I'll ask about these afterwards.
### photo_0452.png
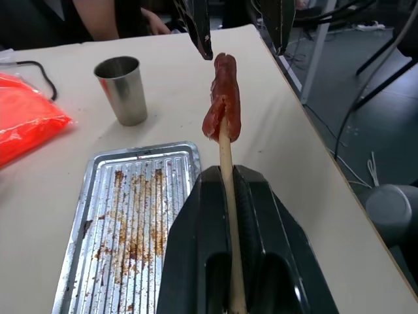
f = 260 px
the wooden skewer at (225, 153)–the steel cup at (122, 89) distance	27.0 centimetres
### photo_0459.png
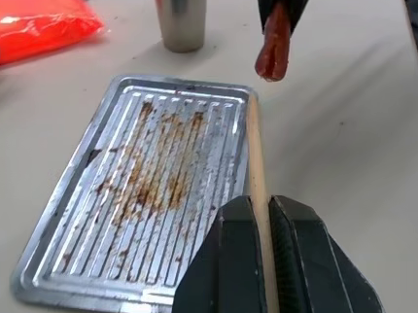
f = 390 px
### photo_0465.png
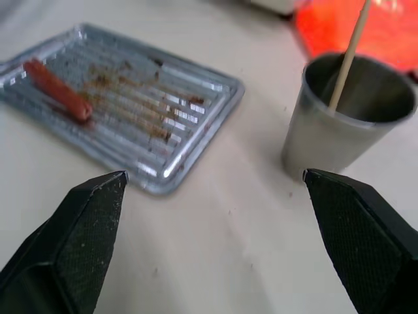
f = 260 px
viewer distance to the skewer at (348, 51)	15.4 centimetres
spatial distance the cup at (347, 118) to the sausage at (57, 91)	23.4 centimetres
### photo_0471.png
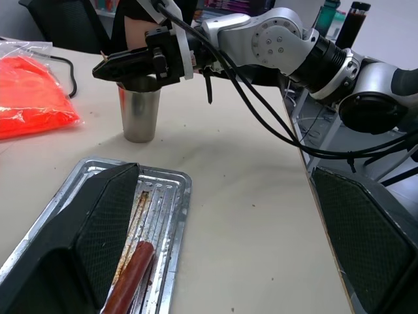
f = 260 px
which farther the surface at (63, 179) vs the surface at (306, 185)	The surface at (306, 185)
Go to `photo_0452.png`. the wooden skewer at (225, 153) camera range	10.0 centimetres
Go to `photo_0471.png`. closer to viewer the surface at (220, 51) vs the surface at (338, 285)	The surface at (338, 285)
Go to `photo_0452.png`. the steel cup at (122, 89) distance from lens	32.8 centimetres
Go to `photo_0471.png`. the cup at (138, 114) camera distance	34.1 centimetres
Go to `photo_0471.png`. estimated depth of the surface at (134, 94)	31.7 centimetres
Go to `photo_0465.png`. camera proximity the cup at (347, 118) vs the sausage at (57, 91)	The cup
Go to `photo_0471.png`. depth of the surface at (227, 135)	42.6 centimetres
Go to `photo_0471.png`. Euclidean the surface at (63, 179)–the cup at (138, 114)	12.1 centimetres
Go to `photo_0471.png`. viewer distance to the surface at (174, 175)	31.3 centimetres
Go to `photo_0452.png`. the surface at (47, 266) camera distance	23.7 centimetres
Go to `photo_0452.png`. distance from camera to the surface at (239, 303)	6.5 centimetres
